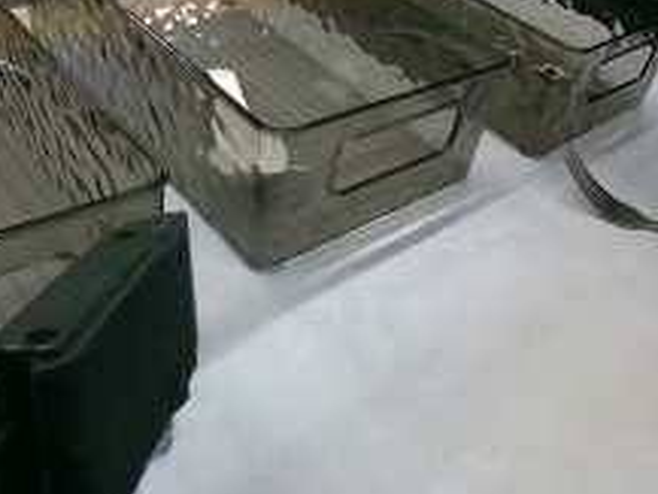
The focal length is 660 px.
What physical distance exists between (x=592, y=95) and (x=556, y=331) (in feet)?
0.589

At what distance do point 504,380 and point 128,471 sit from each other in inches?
8.65

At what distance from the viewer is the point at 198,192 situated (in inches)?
12.45

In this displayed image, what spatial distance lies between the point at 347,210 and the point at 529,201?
0.400 ft

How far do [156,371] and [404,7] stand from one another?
33.0cm

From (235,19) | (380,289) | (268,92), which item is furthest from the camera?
(235,19)

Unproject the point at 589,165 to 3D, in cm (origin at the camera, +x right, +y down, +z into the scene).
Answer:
(16.8, -5.2, 40.7)

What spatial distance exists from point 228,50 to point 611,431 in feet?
1.095

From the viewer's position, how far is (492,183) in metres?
0.378

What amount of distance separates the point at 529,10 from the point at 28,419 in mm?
542

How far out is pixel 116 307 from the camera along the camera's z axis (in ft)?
0.248

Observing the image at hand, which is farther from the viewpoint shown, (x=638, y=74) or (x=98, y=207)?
(x=638, y=74)

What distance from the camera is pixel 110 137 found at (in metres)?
0.250

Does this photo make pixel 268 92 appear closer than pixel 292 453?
No

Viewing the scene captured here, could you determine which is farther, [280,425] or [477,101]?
[477,101]

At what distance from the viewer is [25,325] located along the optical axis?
2.77 inches

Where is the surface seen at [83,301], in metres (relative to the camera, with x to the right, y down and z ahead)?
(-0.027, 0.006, 0.075)

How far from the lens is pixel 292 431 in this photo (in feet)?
0.803

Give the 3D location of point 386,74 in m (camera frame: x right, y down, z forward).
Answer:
(0.037, -0.108, 0.403)

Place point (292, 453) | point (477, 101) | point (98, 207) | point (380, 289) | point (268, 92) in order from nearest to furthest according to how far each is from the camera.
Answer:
point (98, 207) < point (292, 453) < point (380, 289) < point (477, 101) < point (268, 92)

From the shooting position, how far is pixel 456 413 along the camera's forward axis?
0.260 metres

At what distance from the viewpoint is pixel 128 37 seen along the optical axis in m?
0.314

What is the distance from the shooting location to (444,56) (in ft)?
1.185
